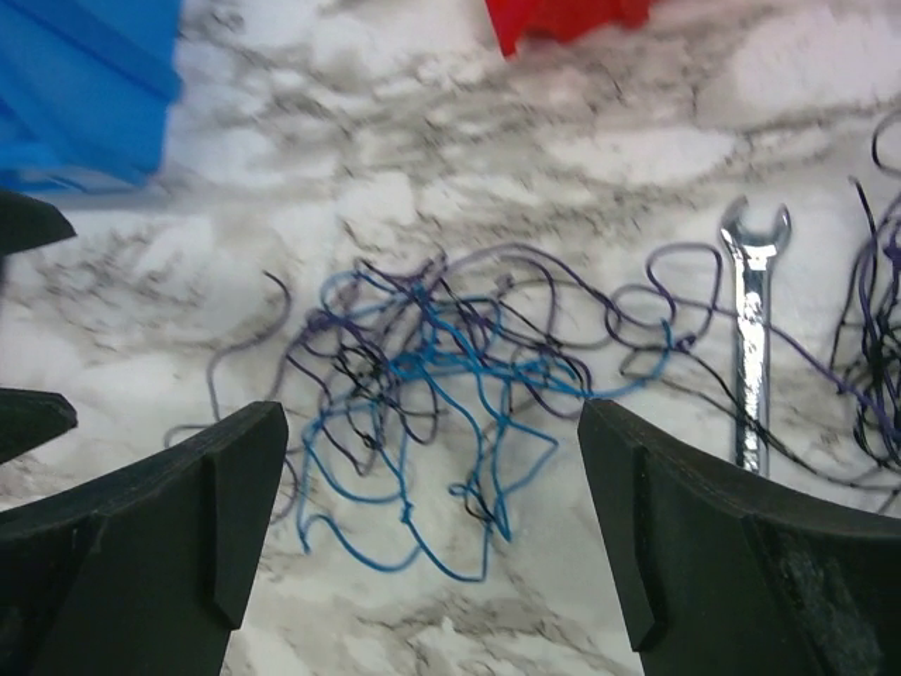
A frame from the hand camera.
Moving straight along its axis, the tool tip reaches the level of the wrench at pixel 755,252 after 83 millimeters.
In the photo, the wrench at pixel 755,252 is found to the right of the gripper.
